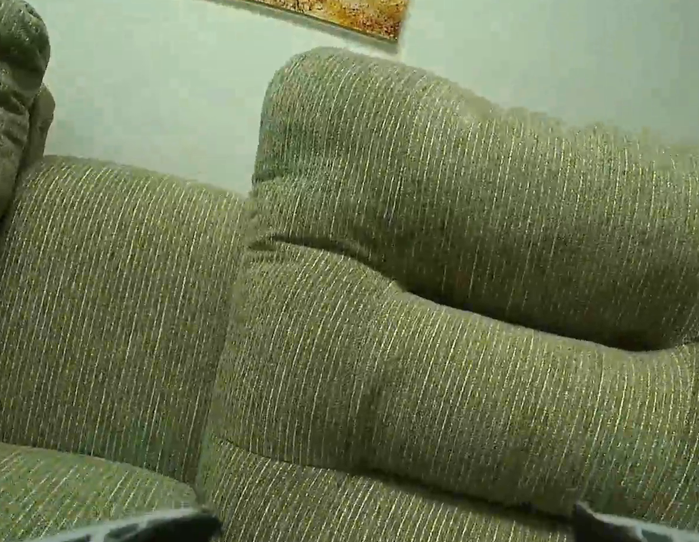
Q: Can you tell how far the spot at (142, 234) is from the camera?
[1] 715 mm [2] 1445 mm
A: [1] 715 mm
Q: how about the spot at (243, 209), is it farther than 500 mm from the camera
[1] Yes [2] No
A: [1] Yes
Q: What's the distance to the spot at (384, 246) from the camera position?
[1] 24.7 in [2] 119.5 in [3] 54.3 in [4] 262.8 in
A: [1] 24.7 in
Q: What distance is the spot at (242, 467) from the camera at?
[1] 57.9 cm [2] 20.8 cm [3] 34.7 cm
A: [1] 57.9 cm
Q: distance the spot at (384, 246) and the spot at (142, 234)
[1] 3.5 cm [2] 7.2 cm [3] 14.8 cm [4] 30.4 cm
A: [4] 30.4 cm
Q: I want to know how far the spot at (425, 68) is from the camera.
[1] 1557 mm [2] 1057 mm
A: [2] 1057 mm
